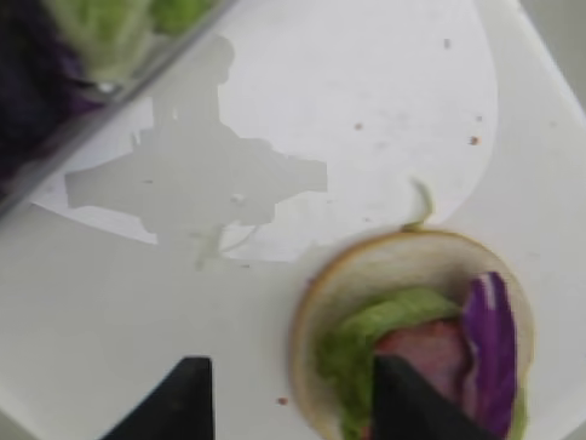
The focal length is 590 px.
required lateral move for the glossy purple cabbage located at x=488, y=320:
right
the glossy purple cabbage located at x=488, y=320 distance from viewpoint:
0.196 metres
